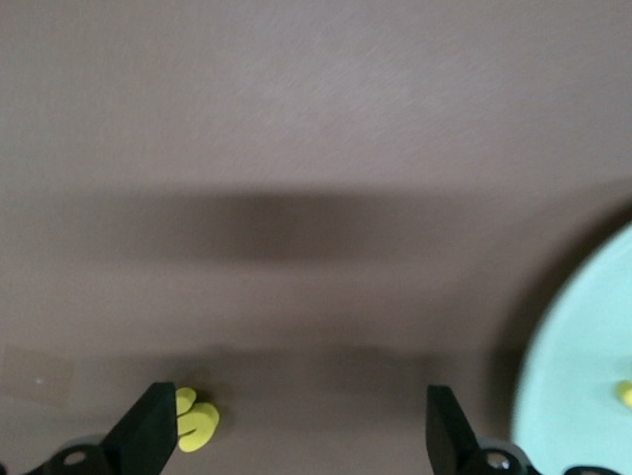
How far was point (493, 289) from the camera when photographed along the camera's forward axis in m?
0.189

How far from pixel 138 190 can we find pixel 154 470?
4.09 inches

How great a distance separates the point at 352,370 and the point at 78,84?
16.0 centimetres

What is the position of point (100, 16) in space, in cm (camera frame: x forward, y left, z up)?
(17.8, 8.2, 8.5)

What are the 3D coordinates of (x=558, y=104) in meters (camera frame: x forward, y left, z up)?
(0.177, -0.096, 0.053)

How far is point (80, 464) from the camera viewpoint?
0.354 ft

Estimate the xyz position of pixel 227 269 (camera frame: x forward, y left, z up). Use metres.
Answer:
(0.191, 0.036, -0.013)

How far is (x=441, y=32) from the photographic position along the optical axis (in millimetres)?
175

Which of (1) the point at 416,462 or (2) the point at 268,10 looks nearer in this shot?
(2) the point at 268,10

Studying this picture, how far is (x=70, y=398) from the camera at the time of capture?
0.663 ft

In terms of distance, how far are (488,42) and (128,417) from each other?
178 millimetres

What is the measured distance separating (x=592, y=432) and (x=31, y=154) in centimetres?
25.8

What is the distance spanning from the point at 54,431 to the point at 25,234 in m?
0.087

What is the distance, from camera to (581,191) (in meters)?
0.181

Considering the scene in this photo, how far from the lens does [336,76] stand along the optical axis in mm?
178

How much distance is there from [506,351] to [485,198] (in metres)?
0.066

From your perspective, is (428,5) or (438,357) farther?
(438,357)

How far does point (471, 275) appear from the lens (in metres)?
0.188

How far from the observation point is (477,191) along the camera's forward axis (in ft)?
0.601

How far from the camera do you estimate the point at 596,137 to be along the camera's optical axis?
7.01 inches
